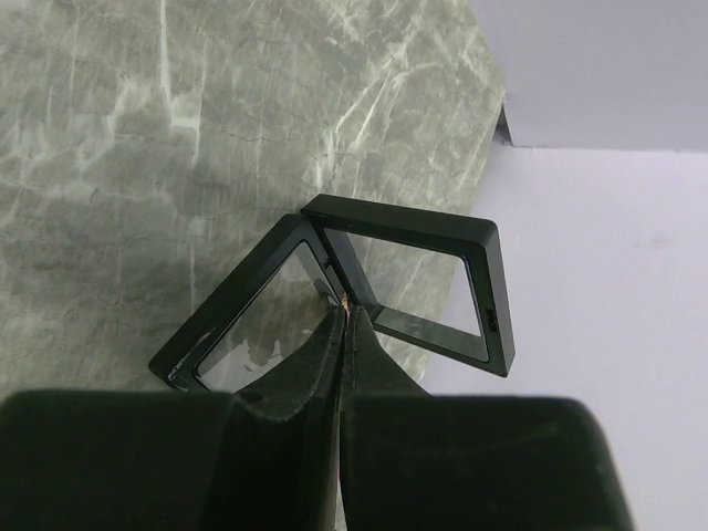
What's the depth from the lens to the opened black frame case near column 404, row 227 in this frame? That's 128 mm.
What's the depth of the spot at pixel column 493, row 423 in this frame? That's 32 mm.
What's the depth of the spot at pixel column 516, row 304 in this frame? That's 304 mm.
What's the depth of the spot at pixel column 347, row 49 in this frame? That's 165 mm.
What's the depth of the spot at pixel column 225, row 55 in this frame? That's 125 mm.
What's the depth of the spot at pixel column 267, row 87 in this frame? That's 139 mm.
